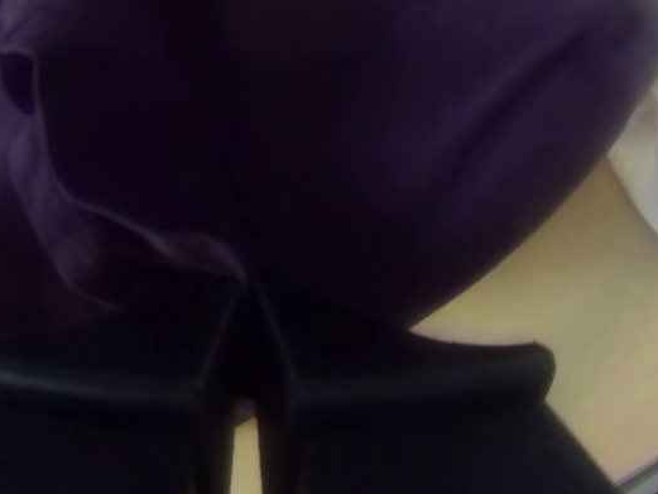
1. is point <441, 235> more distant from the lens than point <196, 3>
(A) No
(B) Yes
B
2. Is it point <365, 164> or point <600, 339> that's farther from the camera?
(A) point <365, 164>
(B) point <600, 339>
B
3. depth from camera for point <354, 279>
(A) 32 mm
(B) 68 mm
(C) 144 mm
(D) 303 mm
C
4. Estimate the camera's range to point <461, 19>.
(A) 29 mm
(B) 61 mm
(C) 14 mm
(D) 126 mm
D
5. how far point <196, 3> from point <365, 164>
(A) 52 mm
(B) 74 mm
B
